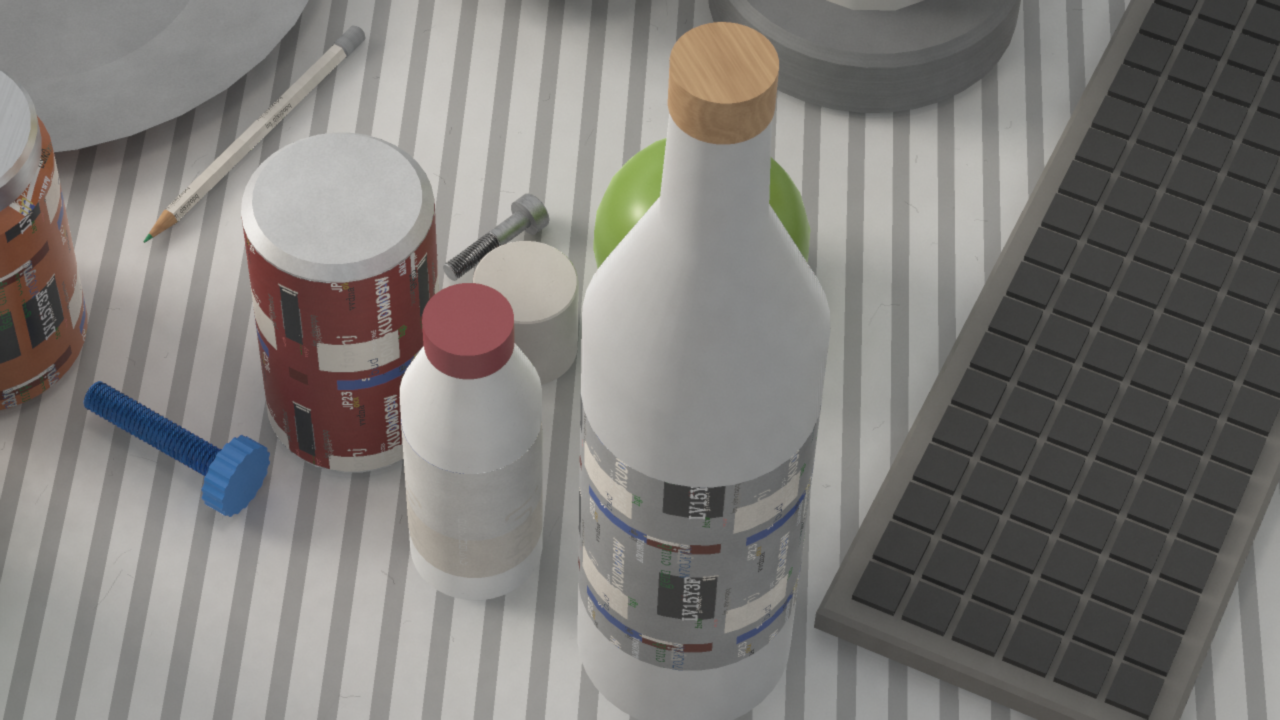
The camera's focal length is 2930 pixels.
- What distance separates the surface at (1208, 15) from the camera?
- 47.5in
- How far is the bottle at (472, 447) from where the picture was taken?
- 38.4in
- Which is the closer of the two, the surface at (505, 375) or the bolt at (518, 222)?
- the surface at (505, 375)
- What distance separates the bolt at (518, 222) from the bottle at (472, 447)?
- 7.3in
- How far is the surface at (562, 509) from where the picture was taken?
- 42.3in
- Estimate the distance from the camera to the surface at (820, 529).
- 42.2in
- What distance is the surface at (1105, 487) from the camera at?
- 41.9in
